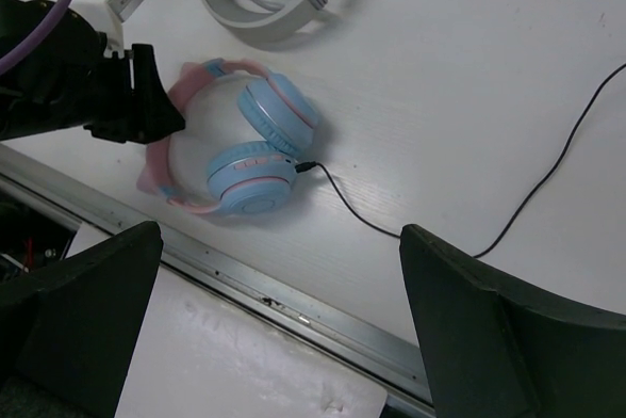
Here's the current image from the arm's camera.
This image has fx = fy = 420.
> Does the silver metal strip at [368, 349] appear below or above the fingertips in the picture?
below
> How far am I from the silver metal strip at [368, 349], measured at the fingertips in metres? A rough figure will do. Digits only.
0.29
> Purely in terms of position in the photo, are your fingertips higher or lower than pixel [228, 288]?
higher
